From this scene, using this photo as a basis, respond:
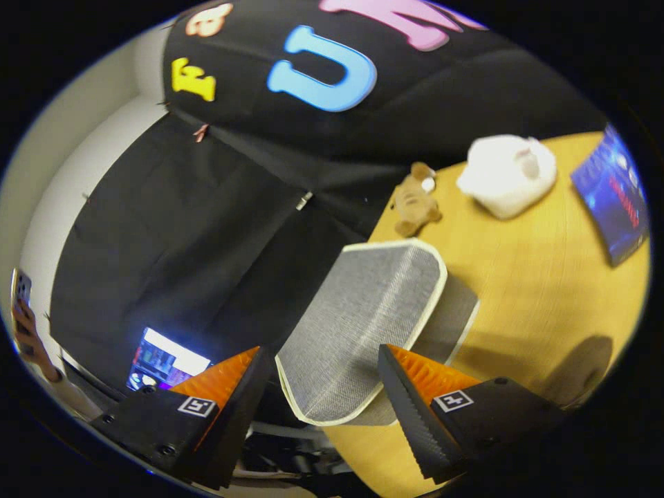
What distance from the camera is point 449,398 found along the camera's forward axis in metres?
0.06

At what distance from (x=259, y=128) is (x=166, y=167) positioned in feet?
2.09

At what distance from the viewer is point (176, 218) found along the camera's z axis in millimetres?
962

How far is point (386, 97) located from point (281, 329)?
3.743 ft

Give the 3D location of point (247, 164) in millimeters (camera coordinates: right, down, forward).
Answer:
(-440, -516, 1063)

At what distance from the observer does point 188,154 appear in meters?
1.00

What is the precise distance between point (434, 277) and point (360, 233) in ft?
2.91

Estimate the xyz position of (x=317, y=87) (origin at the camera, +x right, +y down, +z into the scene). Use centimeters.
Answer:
(-3.7, -56.5, 51.9)

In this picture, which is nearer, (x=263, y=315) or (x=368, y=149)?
(x=368, y=149)

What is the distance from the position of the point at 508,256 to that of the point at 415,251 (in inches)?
7.77

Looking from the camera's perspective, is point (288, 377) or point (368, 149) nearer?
point (288, 377)

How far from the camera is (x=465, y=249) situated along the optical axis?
15.34 inches

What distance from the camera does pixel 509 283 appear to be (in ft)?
0.86

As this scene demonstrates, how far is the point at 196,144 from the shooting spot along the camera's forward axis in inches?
40.02

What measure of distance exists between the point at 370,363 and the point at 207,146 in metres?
1.38

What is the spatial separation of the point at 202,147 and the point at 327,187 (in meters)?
0.79

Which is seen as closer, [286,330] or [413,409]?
[413,409]

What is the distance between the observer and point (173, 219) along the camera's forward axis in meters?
0.96

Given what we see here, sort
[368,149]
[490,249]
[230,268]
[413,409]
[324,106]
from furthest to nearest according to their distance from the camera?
1. [230,268]
2. [368,149]
3. [324,106]
4. [490,249]
5. [413,409]

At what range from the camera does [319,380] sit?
0.22 metres

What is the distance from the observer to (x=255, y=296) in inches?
39.61

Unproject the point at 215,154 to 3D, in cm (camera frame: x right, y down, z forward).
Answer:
(-63.6, -60.7, 103.7)

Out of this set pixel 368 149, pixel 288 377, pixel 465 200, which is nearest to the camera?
pixel 288 377
